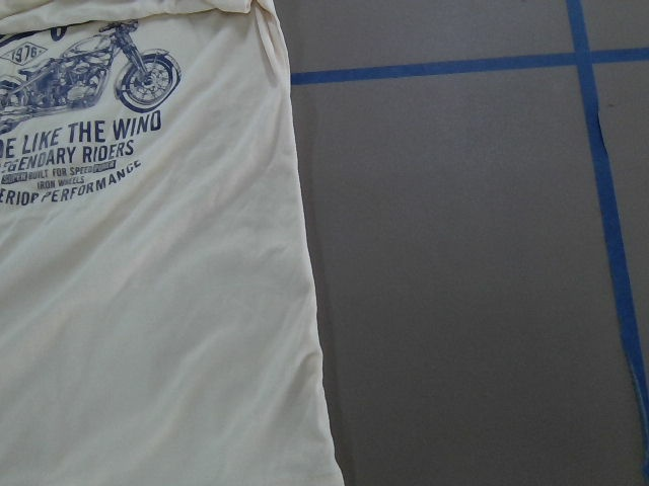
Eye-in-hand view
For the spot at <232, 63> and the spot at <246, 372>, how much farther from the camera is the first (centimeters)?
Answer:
6.8 cm.
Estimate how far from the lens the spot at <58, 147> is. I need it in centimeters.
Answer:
34.7 cm.
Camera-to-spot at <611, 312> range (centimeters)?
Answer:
27.0 cm.
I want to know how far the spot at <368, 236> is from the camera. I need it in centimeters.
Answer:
30.2 cm.
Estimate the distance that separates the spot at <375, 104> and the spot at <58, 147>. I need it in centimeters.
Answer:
23.5 cm.
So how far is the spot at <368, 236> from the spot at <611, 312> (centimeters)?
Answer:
14.8 cm.
